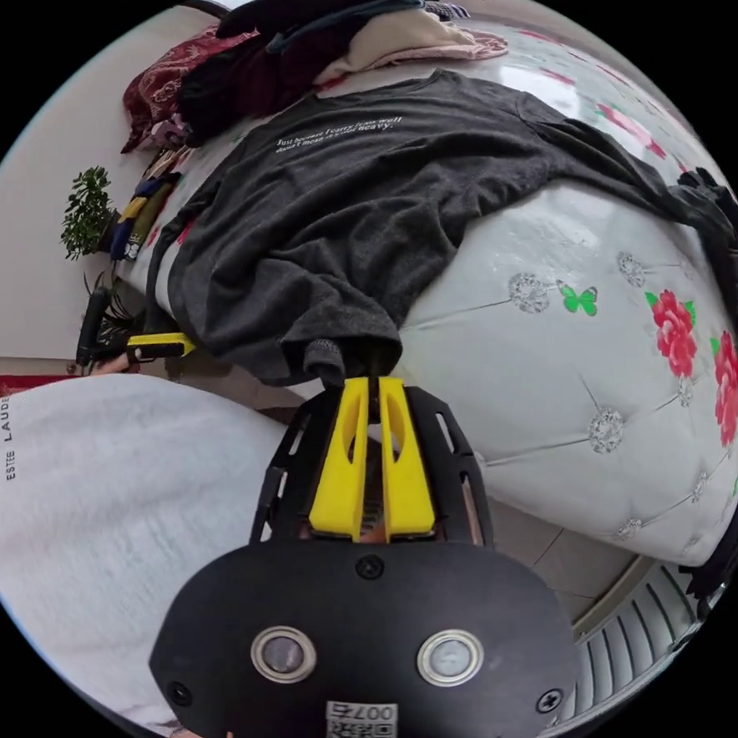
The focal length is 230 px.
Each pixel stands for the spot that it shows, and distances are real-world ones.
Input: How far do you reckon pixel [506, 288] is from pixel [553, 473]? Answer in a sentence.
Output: Between pixel [506, 288] and pixel [553, 473], the distance is 16.8 centimetres.
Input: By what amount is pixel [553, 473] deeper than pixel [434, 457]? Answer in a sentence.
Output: Pixel [553, 473] sits deeper in the scene than pixel [434, 457], by 8.0 centimetres.
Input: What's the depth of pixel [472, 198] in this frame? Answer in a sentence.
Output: As far as I can tell, pixel [472, 198] is 18.5 centimetres from the camera.
